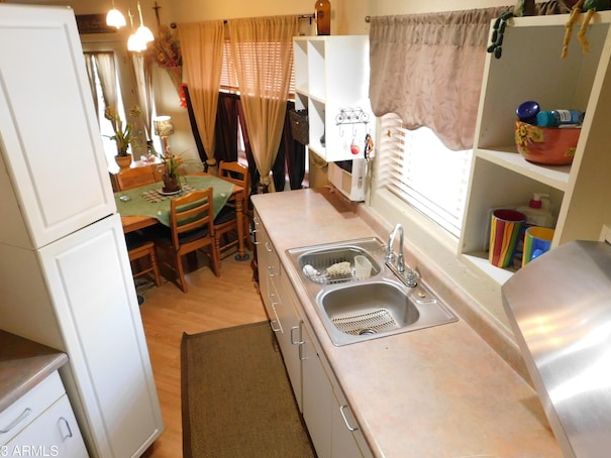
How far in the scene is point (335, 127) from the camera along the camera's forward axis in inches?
85.3

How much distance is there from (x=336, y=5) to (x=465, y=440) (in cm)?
241

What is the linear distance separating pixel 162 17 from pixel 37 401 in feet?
14.0

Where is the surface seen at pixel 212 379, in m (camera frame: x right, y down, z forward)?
(-0.58, 0.94, 2.48)

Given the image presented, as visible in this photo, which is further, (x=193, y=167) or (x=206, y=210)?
(x=193, y=167)

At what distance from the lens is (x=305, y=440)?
2079 millimetres

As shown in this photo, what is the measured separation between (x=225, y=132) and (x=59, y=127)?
3.04 m

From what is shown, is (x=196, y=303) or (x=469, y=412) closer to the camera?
(x=469, y=412)

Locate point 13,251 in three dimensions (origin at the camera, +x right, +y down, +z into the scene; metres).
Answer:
(-1.00, 0.08, 1.35)

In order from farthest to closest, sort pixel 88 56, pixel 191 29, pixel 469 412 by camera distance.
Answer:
pixel 88 56
pixel 191 29
pixel 469 412

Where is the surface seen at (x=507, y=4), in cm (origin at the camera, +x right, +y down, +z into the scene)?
(61, -68, 122)

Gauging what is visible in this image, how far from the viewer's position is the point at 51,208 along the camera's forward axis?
1326mm

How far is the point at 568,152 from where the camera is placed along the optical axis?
3.16ft

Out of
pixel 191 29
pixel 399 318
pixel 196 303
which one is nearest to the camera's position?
pixel 399 318

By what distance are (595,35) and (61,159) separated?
1.61 metres

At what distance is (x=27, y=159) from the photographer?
122 cm

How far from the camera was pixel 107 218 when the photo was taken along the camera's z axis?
5.10ft

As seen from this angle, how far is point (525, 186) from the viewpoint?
4.24ft

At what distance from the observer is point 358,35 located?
2058mm

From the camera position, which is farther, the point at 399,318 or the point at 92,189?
the point at 399,318

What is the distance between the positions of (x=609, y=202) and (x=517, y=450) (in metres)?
0.68

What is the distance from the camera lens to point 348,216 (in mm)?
2507

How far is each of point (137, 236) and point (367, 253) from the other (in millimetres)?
2122
